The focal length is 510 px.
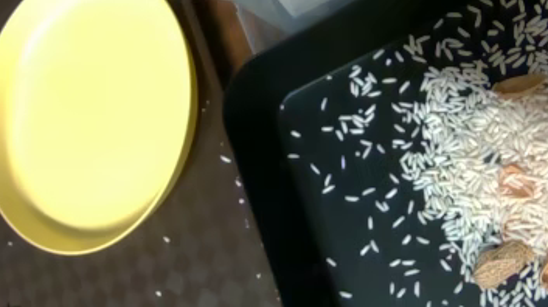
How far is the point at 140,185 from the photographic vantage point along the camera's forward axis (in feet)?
1.009

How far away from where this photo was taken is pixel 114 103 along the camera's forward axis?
1.057ft

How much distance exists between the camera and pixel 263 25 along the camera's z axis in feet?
0.896

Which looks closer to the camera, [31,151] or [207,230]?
[207,230]

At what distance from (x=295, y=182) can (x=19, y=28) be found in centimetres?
22.8

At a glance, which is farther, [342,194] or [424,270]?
[342,194]

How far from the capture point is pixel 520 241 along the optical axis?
8.42 inches

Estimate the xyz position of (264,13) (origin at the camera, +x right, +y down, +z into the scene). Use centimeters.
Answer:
(-0.4, -6.8, 24.7)

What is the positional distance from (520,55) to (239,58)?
144 millimetres

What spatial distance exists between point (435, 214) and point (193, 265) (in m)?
0.140

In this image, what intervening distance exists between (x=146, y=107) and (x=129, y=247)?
0.088m

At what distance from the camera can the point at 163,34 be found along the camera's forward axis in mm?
303

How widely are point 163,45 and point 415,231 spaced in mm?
180

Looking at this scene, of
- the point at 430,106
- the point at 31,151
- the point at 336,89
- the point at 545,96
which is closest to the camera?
the point at 545,96

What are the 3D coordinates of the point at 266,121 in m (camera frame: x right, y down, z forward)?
(-0.004, -0.017, 0.267)

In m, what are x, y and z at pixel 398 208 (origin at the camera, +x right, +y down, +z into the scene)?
(0.059, 0.026, 0.240)

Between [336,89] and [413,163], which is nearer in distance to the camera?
[413,163]

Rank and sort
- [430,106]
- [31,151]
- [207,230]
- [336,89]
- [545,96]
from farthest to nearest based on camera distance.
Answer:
[31,151], [207,230], [336,89], [430,106], [545,96]

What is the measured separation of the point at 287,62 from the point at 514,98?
104 mm

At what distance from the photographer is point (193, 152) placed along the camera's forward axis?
11.66 inches

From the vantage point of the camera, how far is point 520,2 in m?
0.222

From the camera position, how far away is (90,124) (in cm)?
33.0

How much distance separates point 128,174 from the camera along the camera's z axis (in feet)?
1.026
